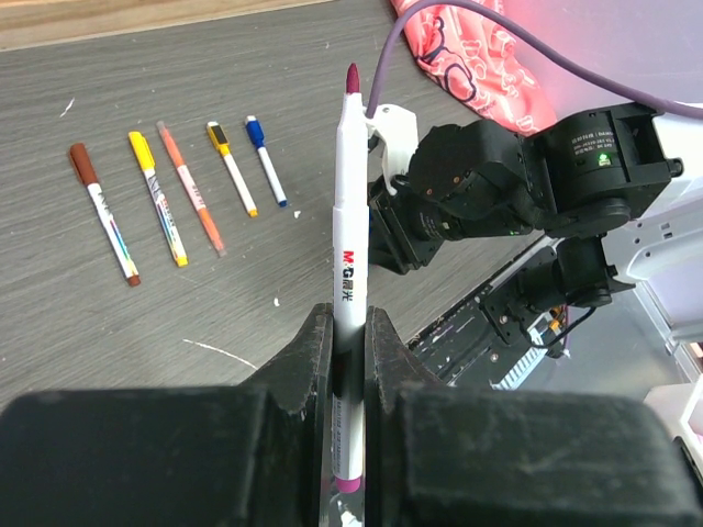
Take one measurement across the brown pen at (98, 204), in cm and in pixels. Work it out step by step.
Physical size ~ 14.2 cm
Edge pixels: (73, 144), (133, 286)
Size in the image = sqrt((133 - 73)**2 + (286 - 144)**2) = 154 px
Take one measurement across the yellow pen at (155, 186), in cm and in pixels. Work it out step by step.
Physical size ~ 14.4 cm
Edge pixels: (134, 130), (185, 266)
Size in the image = sqrt((185 - 134)**2 + (266 - 130)**2) = 145 px
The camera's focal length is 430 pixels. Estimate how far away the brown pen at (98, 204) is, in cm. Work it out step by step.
Distance from the camera = focal length * physical size / size in the image = 430 * 14.2 / 154 = 39.6 cm
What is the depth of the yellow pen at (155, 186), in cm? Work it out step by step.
Distance from the camera = focal length * physical size / size in the image = 430 * 14.4 / 145 = 42.7 cm
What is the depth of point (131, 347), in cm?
36.5
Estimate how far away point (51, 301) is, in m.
0.347
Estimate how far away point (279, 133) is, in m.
0.509
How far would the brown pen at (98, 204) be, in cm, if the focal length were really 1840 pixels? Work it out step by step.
Distance from the camera = focal length * physical size / size in the image = 1840 * 14.2 / 154 = 169.7 cm
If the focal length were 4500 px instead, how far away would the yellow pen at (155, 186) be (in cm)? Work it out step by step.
Distance from the camera = focal length * physical size / size in the image = 4500 * 14.4 / 145 = 446.9 cm
